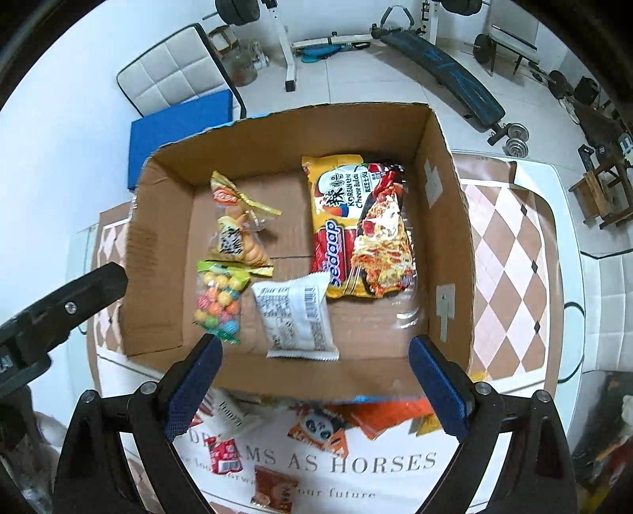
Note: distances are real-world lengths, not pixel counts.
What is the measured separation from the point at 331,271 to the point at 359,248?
35mm

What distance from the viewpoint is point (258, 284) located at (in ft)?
0.834

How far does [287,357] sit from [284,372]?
5.2 centimetres

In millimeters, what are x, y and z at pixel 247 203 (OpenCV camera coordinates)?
(-73, -66, 246)

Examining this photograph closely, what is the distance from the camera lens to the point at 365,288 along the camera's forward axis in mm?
245

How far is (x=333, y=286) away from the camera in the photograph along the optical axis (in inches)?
9.74

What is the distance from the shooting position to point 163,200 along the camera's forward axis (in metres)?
0.276

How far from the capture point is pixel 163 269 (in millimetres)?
278

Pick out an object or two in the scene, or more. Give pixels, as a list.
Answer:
- bench (450, 74)

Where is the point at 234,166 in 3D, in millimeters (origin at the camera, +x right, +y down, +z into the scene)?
(-107, -130, 289)

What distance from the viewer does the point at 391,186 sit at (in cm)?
24.5

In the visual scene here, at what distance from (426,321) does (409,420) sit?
125mm

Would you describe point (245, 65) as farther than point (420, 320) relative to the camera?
Yes

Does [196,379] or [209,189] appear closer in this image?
[196,379]

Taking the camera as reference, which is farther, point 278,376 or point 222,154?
point 222,154

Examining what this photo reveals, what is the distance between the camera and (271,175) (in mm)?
314

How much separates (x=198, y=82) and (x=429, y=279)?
914 millimetres

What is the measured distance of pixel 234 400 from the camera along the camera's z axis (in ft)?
0.906
